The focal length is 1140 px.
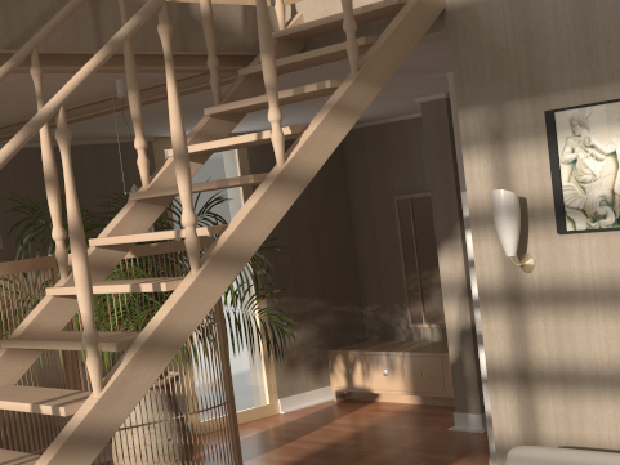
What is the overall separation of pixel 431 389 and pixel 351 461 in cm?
165

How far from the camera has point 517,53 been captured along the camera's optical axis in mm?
4537

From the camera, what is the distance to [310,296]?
10101mm

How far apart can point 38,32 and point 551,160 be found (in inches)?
82.2

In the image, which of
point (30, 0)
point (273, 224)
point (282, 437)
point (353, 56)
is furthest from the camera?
point (282, 437)

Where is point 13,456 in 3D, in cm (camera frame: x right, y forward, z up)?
(-97, 391, -75)

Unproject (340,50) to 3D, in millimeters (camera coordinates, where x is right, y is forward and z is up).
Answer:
(131, 4737, 744)

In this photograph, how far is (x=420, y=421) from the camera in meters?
8.64

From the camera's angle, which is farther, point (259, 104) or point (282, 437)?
point (282, 437)

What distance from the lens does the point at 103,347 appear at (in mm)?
3898

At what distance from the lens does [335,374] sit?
998cm

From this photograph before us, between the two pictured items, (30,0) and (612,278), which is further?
(30,0)

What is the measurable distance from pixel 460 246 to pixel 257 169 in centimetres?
245

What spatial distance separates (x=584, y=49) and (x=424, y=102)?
3.84 meters

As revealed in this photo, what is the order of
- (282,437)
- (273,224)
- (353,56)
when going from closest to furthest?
(273,224) < (353,56) < (282,437)

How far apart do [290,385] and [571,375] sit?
5605mm

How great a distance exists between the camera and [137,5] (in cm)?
513

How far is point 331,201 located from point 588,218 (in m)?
6.06

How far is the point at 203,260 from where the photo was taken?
13.2 feet

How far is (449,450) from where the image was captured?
756 cm

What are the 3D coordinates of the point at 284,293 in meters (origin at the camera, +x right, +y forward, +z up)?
(-0.21, 9.92, -0.52)

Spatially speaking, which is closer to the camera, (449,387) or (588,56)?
(588,56)

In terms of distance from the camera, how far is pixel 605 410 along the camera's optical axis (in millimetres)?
4378
